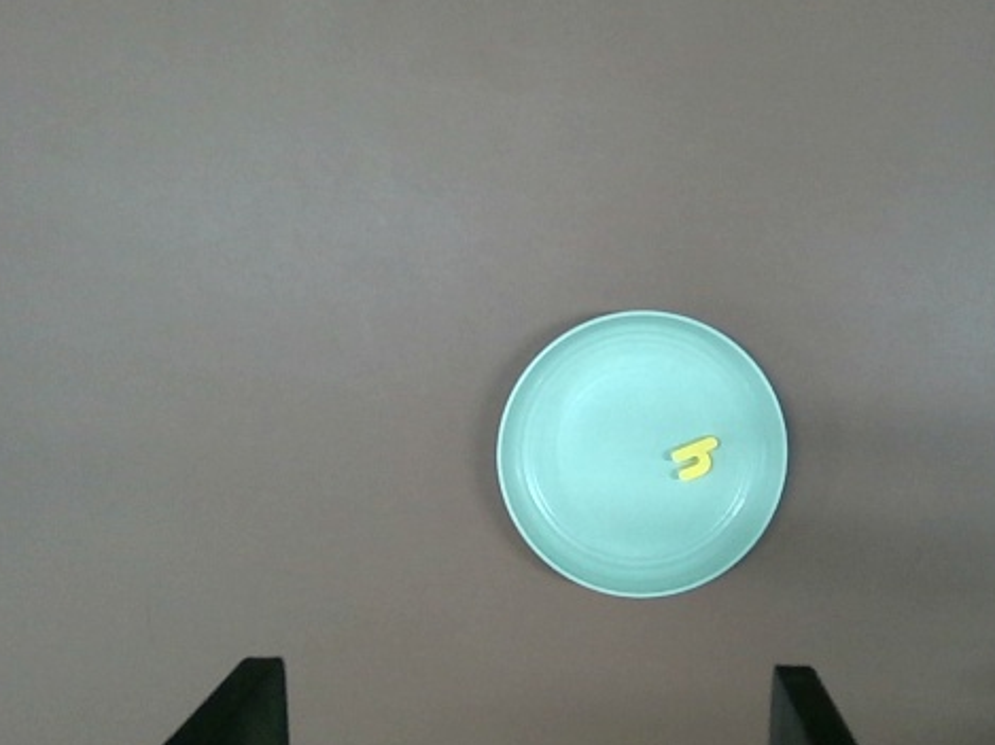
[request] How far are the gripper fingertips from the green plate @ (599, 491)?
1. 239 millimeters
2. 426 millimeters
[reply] 2. 426 millimeters
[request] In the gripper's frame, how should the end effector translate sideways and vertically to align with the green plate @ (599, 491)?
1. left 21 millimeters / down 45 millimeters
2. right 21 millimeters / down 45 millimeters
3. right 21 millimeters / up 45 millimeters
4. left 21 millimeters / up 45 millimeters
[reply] 2. right 21 millimeters / down 45 millimeters
